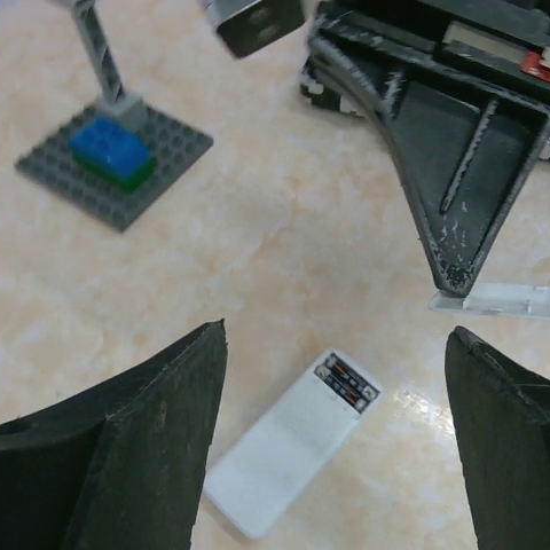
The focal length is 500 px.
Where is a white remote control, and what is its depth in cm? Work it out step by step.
Pixel: (267, 469)
Edges: (224, 515), (364, 371)
Span in pixels = √((364 − 224)² + (515 − 371)²) = 201 px
Actual span ≈ 13.1 cm
Depth = focal length × actual span ÷ span in pixels = 500 × 13.1 ÷ 201 = 32.6 cm
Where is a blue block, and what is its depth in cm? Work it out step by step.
Pixel: (102, 143)
Edges: (79, 129), (142, 167)
Span in pixels = √((142 − 79)² + (167 − 129)²) = 74 px
Actual span ≈ 6.1 cm
Depth = focal length × actual span ÷ span in pixels = 500 × 6.1 ÷ 74 = 41.2 cm
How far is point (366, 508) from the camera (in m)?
0.327
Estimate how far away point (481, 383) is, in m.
0.109
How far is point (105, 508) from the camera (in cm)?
7.0
